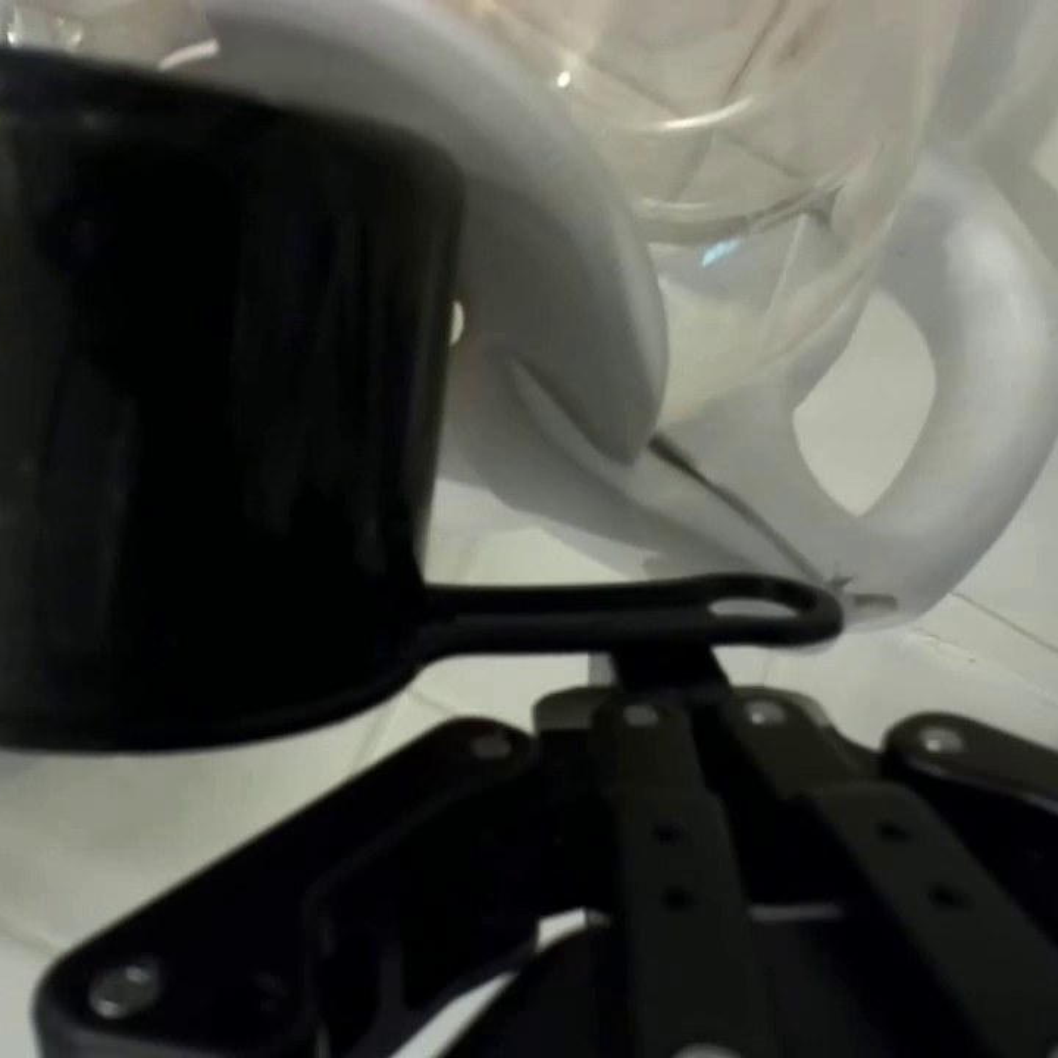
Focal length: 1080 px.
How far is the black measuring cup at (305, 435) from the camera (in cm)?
10.8
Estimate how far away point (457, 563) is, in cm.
35.3
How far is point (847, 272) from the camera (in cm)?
19.6
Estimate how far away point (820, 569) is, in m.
0.17
